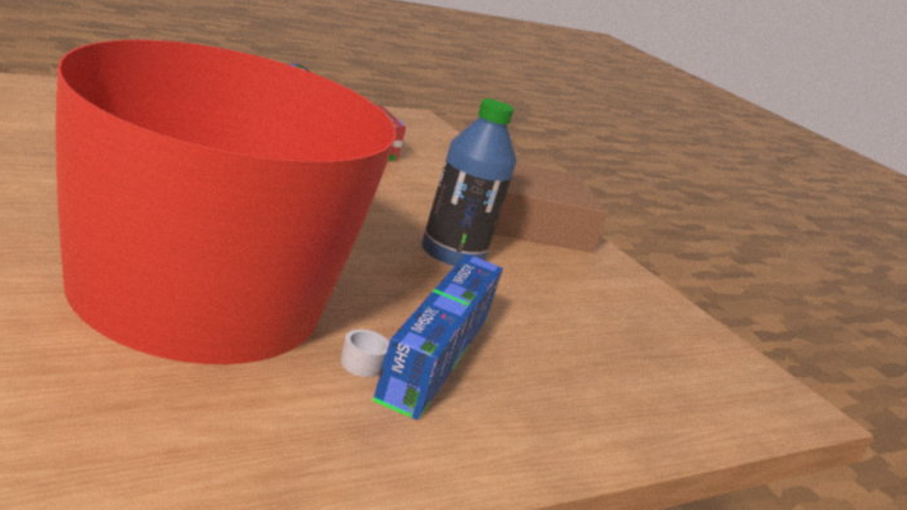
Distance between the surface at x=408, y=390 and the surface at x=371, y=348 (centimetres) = 6.8 centimeters
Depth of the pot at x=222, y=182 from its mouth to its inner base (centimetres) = 15.4 centimeters
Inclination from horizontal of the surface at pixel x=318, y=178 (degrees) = 86 degrees
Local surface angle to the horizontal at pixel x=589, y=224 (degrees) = 90 degrees
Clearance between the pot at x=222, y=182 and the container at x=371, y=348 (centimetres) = 2.5 centimeters
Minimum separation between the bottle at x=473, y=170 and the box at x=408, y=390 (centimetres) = 8.1 centimeters
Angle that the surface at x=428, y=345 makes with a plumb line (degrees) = 89 degrees
